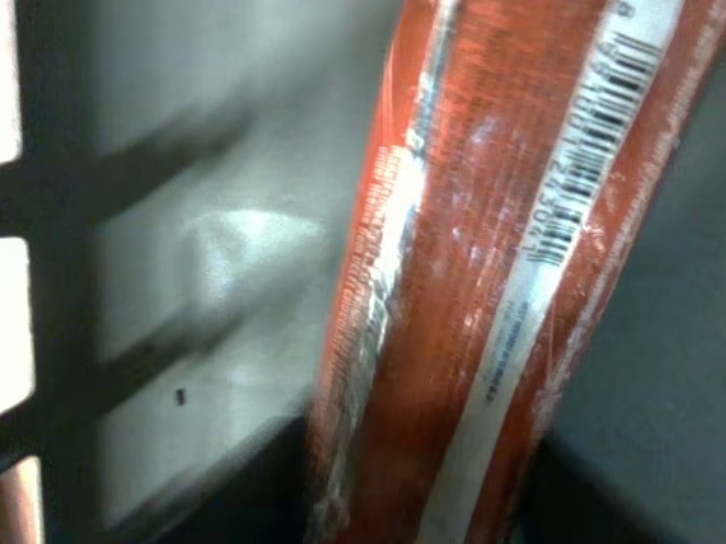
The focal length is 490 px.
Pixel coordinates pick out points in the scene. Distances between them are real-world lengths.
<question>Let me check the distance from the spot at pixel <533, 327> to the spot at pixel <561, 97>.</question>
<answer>approximately 2.9 cm</answer>
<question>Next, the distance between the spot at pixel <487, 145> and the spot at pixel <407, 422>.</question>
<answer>approximately 3.9 cm</answer>
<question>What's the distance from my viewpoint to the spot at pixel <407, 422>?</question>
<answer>approximately 6.9 cm</answer>
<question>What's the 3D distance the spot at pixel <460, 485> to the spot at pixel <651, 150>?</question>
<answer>approximately 5.3 cm</answer>
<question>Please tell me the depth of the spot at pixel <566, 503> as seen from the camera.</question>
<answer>approximately 6.1 cm</answer>
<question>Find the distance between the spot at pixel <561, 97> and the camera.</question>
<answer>approximately 5.6 cm</answer>
